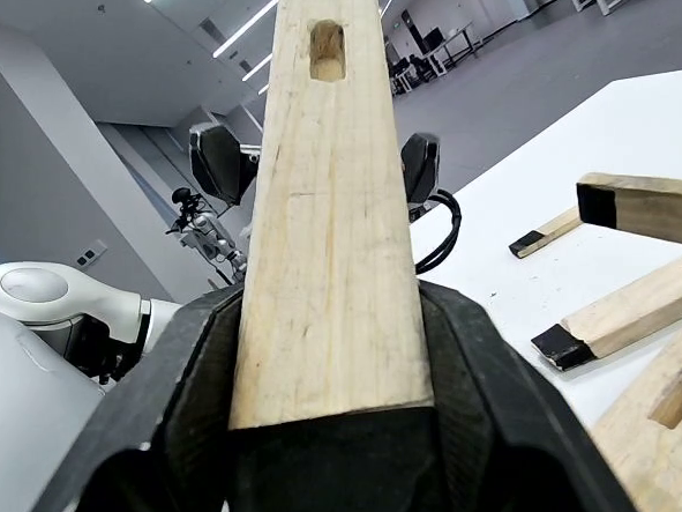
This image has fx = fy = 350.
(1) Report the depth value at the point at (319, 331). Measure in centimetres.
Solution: Its depth is about 7.4 centimetres.
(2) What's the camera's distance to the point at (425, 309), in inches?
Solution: Estimated at 3.1 inches.
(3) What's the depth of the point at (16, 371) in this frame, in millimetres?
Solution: Looks like 202 millimetres.
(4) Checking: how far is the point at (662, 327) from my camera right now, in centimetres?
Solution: Looks like 25.6 centimetres.
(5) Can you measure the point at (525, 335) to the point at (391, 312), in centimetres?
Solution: I get 30.5 centimetres.
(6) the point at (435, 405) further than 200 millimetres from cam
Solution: no
